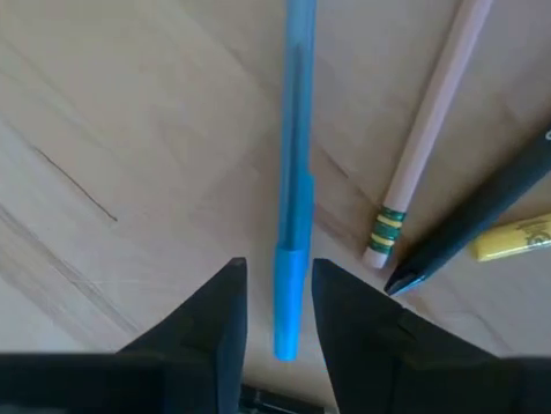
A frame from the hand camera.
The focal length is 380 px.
If someone behind the camera can't find the black pen at (527, 174), should I say check to the left or right of the blue pen at (292, 209)?
right
Imagine a barrier running down the left edge of the frame. Which would be nearer to it sideways, the wood-coloured pencil at (432, 126) or the blue pen at (292, 209)?
the blue pen
Is a rightward sweep from the image centre the one that risks meeting the black pen at (527, 174)?
yes
Interpolating halfway from the yellow marker at (550, 226) toward the wood-coloured pencil at (432, 126), is the new point to the left or right of where you started?
left
Would you disagree or agree that, from the camera's view, the yellow marker at (550, 226) is not on the gripper's left?
agree
